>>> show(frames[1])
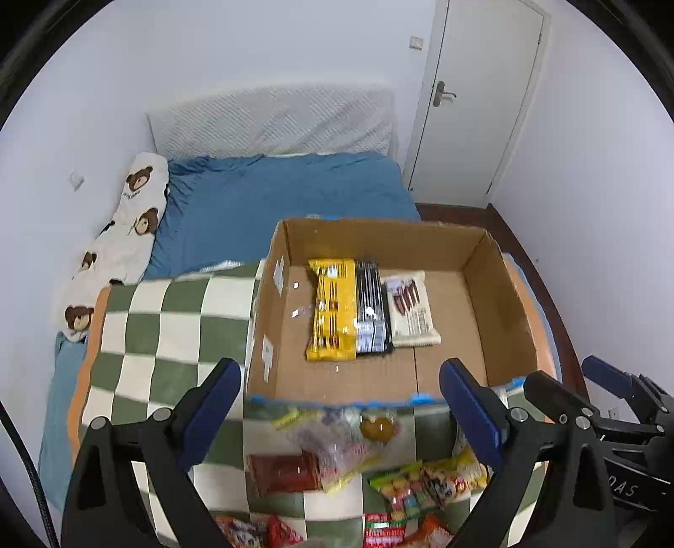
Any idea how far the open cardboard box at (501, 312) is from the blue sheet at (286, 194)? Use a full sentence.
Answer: In the real scene, the open cardboard box at (501, 312) and the blue sheet at (286, 194) are separated by 104.8 cm, point to point.
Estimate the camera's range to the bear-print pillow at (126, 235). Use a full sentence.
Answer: In camera coordinates, the bear-print pillow at (126, 235) has a depth of 82.4 cm.
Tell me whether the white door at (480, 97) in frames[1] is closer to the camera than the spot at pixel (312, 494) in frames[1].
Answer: No
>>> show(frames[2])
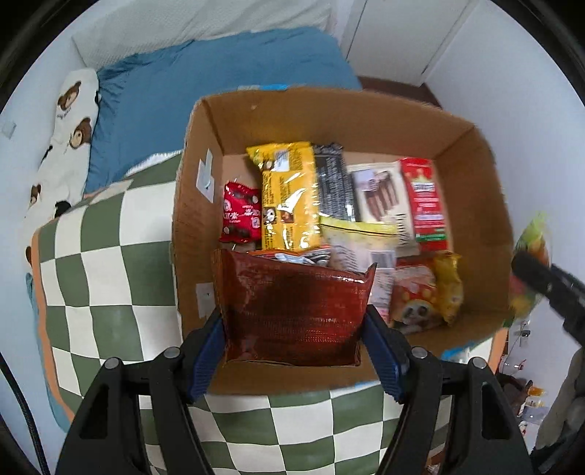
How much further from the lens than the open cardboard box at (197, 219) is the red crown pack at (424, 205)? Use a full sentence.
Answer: In this image, the red crown pack at (424, 205) is behind the open cardboard box at (197, 219) by roughly 7.8 cm.
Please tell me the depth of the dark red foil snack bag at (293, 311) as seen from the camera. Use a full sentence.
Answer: The dark red foil snack bag at (293, 311) sits 9.8 cm from the camera.
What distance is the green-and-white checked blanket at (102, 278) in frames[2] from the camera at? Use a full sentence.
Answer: The distance from the camera to the green-and-white checked blanket at (102, 278) in frames[2] is 20.4 cm.
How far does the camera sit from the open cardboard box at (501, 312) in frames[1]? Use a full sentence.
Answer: The distance from the camera to the open cardboard box at (501, 312) in frames[1] comes out to 32.3 cm.
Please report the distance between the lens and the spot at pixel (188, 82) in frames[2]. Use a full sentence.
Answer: The distance from the camera to the spot at pixel (188, 82) in frames[2] is 67.8 cm.
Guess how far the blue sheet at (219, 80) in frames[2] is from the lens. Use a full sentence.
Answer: The distance from the camera to the blue sheet at (219, 80) in frames[2] is 69.2 cm.
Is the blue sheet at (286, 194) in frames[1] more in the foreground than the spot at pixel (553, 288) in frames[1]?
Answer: Yes
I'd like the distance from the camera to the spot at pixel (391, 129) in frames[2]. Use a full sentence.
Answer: The distance between the lens and the spot at pixel (391, 129) in frames[2] is 22.1 cm.
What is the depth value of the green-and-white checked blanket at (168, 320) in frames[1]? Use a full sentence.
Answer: The depth of the green-and-white checked blanket at (168, 320) in frames[1] is 34.7 cm.
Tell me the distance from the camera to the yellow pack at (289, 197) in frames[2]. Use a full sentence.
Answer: Measured from the camera, the yellow pack at (289, 197) in frames[2] is 21.6 cm away.
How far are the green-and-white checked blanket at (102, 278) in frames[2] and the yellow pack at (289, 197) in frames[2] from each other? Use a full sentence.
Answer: The distance separating the green-and-white checked blanket at (102, 278) in frames[2] and the yellow pack at (289, 197) in frames[2] is roughly 25.1 cm.
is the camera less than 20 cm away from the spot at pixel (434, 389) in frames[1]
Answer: No
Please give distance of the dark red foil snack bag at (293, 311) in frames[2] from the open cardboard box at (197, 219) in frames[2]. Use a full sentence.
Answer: The dark red foil snack bag at (293, 311) in frames[2] and the open cardboard box at (197, 219) in frames[2] are 12.8 cm apart.
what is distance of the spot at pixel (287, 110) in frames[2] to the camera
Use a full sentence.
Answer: The distance between the lens and the spot at pixel (287, 110) in frames[2] is 19.1 cm.
